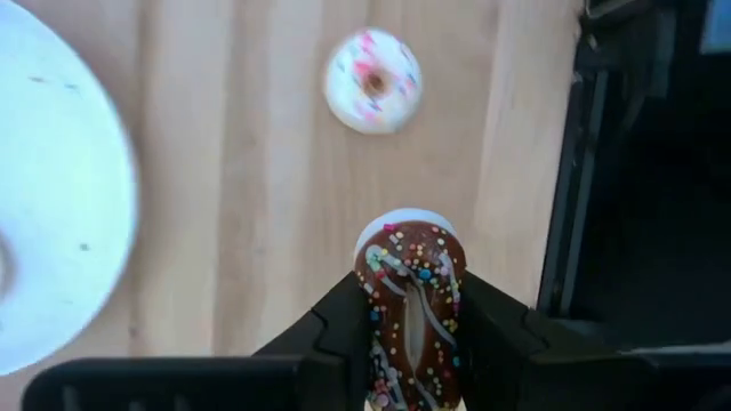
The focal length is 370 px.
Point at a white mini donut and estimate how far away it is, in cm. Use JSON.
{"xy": [374, 73], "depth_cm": 17.9}
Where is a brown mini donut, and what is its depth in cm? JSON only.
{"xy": [409, 252], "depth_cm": 8.4}
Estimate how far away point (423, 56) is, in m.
0.195
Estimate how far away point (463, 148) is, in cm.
20.1
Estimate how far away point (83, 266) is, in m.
0.193
